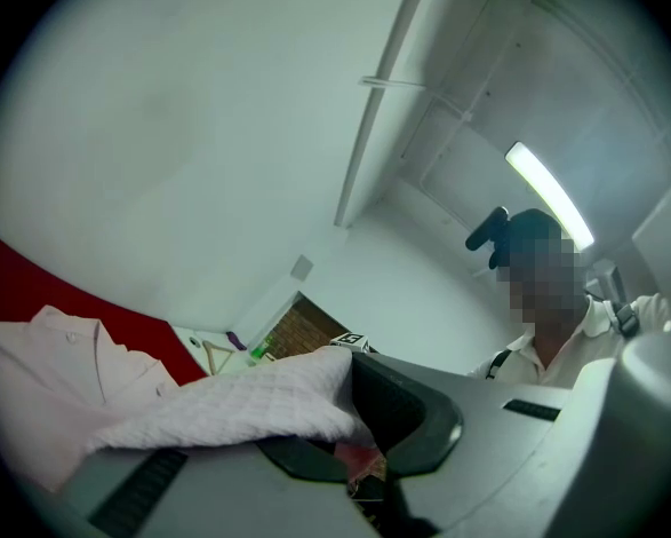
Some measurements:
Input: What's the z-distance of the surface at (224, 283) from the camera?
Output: 81.2 cm.
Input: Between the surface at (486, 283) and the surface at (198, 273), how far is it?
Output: 304.4 cm.
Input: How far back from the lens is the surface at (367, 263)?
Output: 177.4 cm.
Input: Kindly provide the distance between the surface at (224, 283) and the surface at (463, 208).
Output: 233.7 cm.
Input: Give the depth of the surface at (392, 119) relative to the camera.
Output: 91.3 cm.
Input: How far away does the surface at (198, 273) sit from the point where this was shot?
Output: 61.1 cm.
